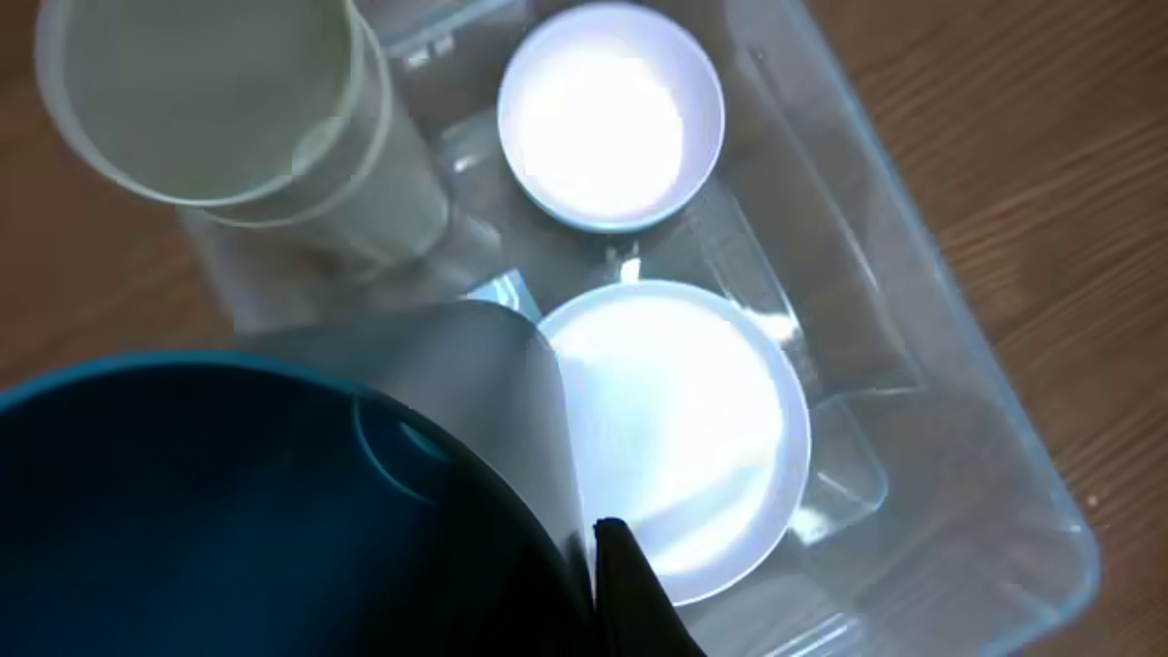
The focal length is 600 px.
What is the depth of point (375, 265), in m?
0.360
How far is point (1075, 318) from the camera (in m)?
0.397
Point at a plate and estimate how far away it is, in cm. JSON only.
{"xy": [694, 438], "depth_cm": 36.8}
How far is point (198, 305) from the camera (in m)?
0.382
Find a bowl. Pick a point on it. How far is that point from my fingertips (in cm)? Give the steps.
Where the fingertips would meet: pixel (582, 539), depth ≈ 9.5 cm
Bowl: pixel (612, 112), depth ≈ 32.8 cm
Forward = object depth − fingertip depth = 32.8 − 9.5 = 23.3 cm
Right of the fingertips ≈ 1.4 cm
Down from the fingertips ≈ -15.5 cm
Total distance = √(forward² + right² + down²) = √(23.3² + 1.4² + (-15.5)²) = 28.0 cm
